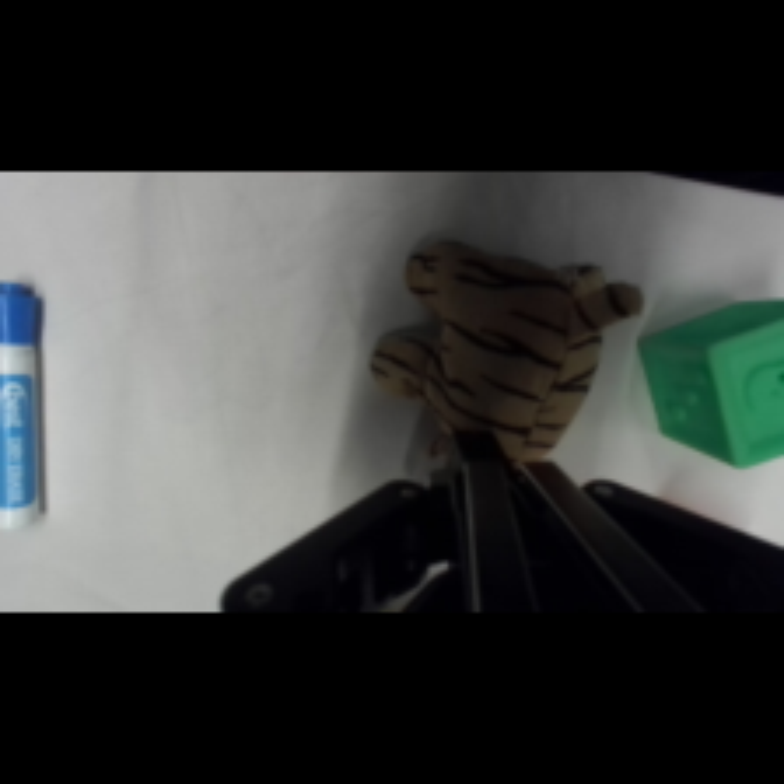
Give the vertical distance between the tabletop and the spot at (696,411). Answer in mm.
30 millimeters.

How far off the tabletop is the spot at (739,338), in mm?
48 millimeters.

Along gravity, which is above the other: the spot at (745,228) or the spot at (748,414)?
The spot at (748,414).

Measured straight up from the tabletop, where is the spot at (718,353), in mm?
47 millimeters.

